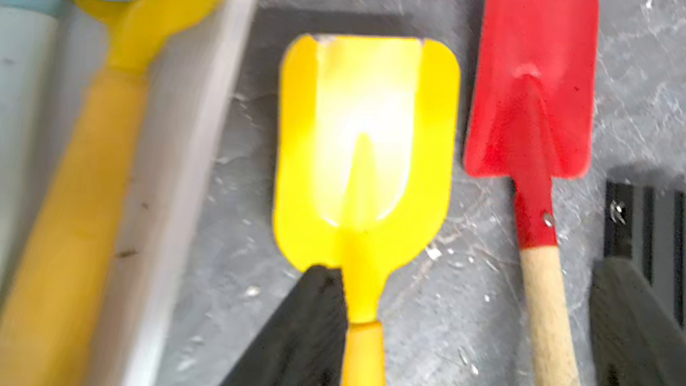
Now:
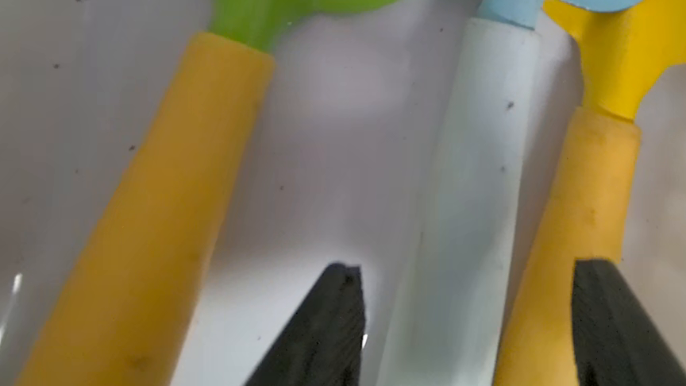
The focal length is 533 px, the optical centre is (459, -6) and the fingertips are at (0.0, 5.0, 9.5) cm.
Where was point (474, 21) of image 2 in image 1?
out of view
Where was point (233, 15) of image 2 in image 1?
out of view
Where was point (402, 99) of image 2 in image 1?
out of view
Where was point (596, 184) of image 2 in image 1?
[94, 116]
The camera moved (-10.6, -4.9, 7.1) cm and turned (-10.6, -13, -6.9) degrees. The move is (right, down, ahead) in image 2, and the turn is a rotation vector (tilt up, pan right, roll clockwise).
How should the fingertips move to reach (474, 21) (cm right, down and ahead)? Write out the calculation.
In image 1: out of view, so can't triangulate
Depth by eye ≈ 11.7 cm
Right of the camera = (x - centre x) × depth / focal length = (474 - 459) × 11.7 / 533 = 0.3 cm
Down from the camera = (y - centre y) × depth / focal length = (21 - (-6)) × 11.7 / 533 = 0.6 cm
From the fingertips = (right, down, depth) - fingertips = (0.3, 0.6, 11.7) - (0.0, 5.0, 9.5) = (0.3, -4.4, 2.2) cm
Between the fingers? no
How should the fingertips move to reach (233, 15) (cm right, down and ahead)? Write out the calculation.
In image 1: out of view, so can't triangulate
Depth by eye ≈ 11.1 cm
Right of the camera = (x - centre x) × depth / focal length = (233 - 459) × 11.1 / 533 = -4.7 cm
Down from the camera = (y - centre y) × depth / focal length = (15 - (-6)) × 11.1 / 533 = 0.4 cm
From the fingertips = (right, down, depth) - fingertips = (-4.7, 0.4, 11.1) - (0.0, 5.0, 9.5) = (-4.7, -4.6, 1.6) cm
Between the fingers? no
